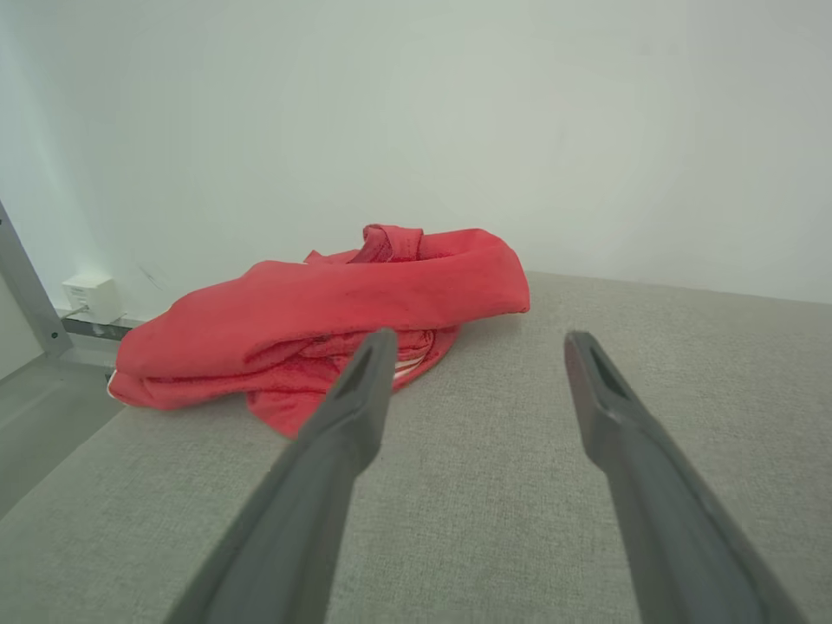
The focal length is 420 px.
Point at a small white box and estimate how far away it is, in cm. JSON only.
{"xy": [92, 294], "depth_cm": 80.7}
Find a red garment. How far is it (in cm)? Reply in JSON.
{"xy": [326, 302], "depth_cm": 26.6}
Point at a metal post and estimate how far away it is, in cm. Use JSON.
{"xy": [13, 268], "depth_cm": 69.0}
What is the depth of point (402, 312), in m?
0.279
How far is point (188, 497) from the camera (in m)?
0.229
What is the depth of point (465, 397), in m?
0.291
